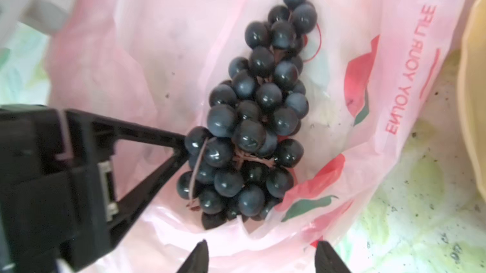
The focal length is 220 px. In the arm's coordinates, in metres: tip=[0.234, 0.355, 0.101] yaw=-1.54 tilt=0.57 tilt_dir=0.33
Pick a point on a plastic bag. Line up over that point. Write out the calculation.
Plastic bag: at (159, 9)
Spot straight below the gripper: (272, 221)
Offset right in the picture ≈ -0.109 m
Offset up in the picture ≈ 0.162 m
Picture right, in the arm's axes = (cos(yaw), sin(yaw)) = (cos(-1.54), sin(-1.54)) = (0.031, -1.000)
Picture up, in the arm's axes = (-sin(yaw), cos(yaw)) = (1.000, 0.031)
Move = offset right × picture right + offset up × picture up = -0.109 × (0.031, -1.000) + 0.162 × (1.000, 0.031) = (0.159, 0.114) m
Goal = tip + move = (0.234, 0.355) + (0.159, 0.114) = (0.393, 0.469) m
Distance to move = √(0.159² + 0.114²) = 0.196 m
Lined up to begin with (within 0.02 m)? 0.196 ≥ 0.02, so no
